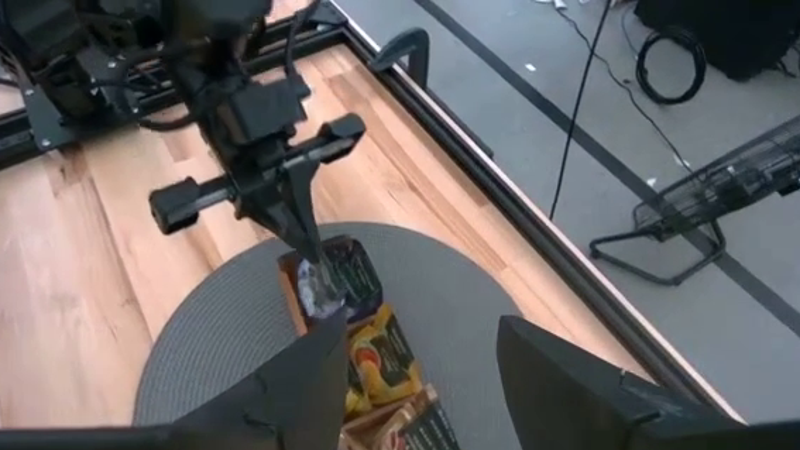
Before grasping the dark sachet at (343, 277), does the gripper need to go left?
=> yes
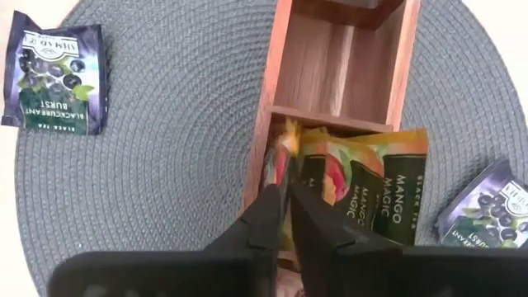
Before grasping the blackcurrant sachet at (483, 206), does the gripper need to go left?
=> no
